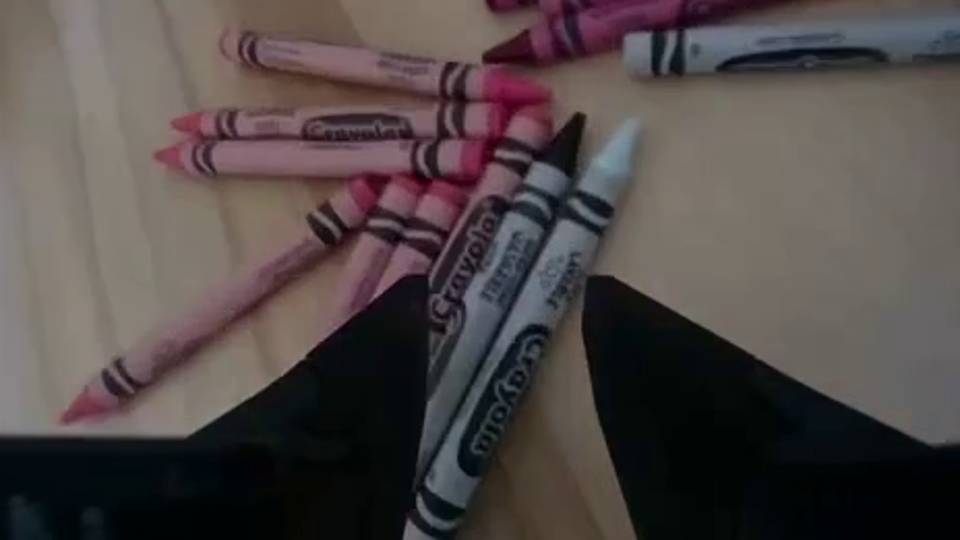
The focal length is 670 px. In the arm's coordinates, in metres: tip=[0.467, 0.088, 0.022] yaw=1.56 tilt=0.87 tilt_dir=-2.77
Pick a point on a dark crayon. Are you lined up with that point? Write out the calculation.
Dark crayon: pixel (499, 236)
Spot straight below the gripper: (544, 330)
Gap right in the picture ≈ -0.008 m
Gap up in the picture ≈ 0.018 m
Picture right, in the arm's axes = (cos(yaw), sin(yaw)) = (cos(1.56), sin(1.56)) = (0.011, 1.000)
Picture up, in the arm's axes = (-sin(yaw), cos(yaw)) = (-1.000, 0.011)
Move = gap right × picture right + gap up × picture up = -0.008 × (0.011, 1.000) + 0.018 × (-1.000, 0.011) = (-0.018, -0.008) m
New position = tip + move = (0.467, 0.088) + (-0.018, -0.008) = (0.449, 0.080) m
Distance to move = √((-0.018)² + (-0.008)²) = 0.01970 m
Lined up (within 0.02 m)? 0.01970 < 0.02, so yes
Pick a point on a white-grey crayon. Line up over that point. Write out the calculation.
White-grey crayon: pixel (563, 261)
Spot straight below the gripper: (544, 330)
Gap right in the picture ≈ 0.004 m
Gap up in the picture ≈ 0.012 m
Picture right, in the arm's axes = (cos(yaw), sin(yaw)) = (cos(1.56), sin(1.56)) = (0.011, 1.000)
Picture up, in the arm's axes = (-sin(yaw), cos(yaw)) = (-1.000, 0.011)
Move = gap right × picture right + gap up × picture up = 0.004 × (0.011, 1.000) + 0.012 × (-1.000, 0.011) = (-0.012, 0.004) m
New position = tip + move = (0.467, 0.088) + (-0.012, 0.004) = (0.455, 0.092) m
Distance to move = √((-0.012)² + 0.004²) = 0.013 m
Already lined up (within 0.02 m)? 0.013 < 0.02, so yes
